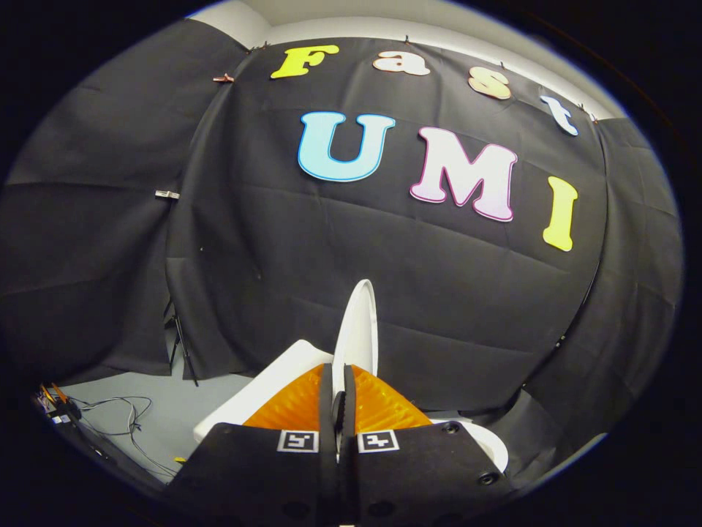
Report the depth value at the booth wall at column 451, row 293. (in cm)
Approx. 77.6 centimeters
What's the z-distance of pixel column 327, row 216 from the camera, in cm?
Approx. 81.3 centimeters
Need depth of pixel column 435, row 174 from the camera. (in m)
Approx. 0.698 meters
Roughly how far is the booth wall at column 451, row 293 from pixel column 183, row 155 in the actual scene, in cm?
Approx. 127.0 centimeters
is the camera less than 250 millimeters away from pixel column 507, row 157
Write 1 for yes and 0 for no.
0
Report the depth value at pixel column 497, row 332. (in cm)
Approx. 76.0 centimeters
